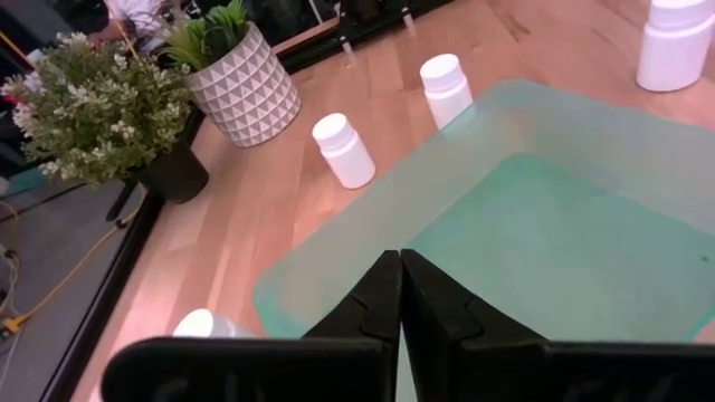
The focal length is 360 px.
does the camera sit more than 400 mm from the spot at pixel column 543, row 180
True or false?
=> False.
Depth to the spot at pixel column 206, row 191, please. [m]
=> Approximately 0.497 m.
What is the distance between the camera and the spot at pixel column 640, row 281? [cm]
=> Approximately 21.2 cm.
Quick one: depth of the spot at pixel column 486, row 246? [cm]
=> Approximately 26.9 cm.
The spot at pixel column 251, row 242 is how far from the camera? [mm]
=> Approximately 384 mm.
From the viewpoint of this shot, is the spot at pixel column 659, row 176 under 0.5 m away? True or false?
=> True.
